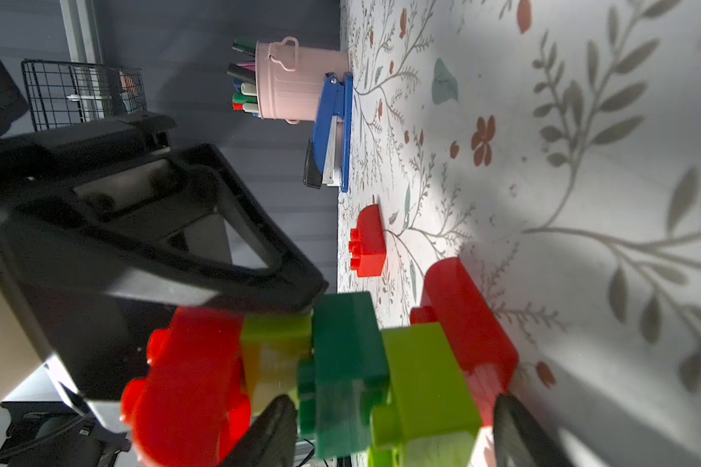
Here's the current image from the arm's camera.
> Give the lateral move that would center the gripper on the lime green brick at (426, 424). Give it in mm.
Right: 6 millimetres.
